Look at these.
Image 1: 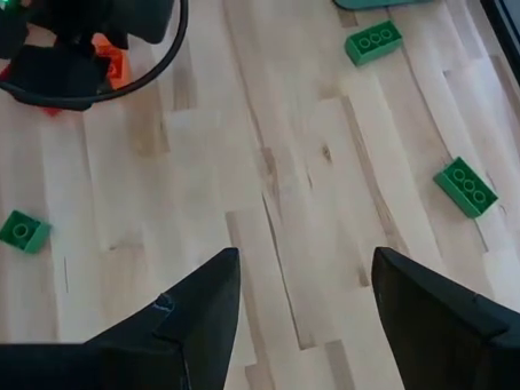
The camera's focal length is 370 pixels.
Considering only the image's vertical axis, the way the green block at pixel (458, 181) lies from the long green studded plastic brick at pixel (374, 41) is down.
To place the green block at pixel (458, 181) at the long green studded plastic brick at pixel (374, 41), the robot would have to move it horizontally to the left in the image.
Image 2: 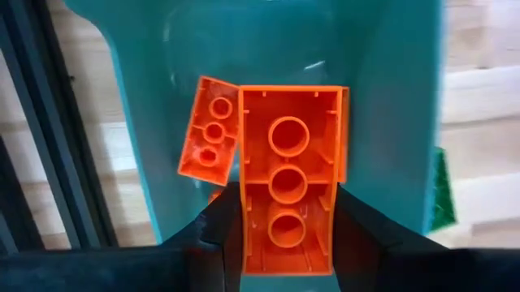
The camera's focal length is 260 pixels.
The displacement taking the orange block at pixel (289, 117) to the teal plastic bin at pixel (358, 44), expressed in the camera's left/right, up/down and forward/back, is 5.0 cm to the right, 5.4 cm up and 8.0 cm forward.
